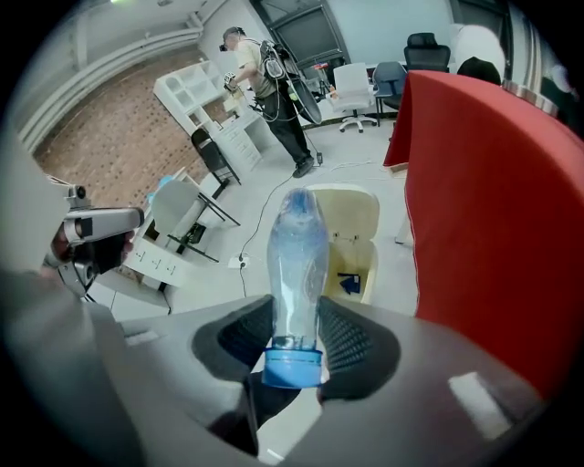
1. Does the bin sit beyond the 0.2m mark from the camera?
Yes
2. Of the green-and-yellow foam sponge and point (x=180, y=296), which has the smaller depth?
No green-and-yellow foam sponge visible
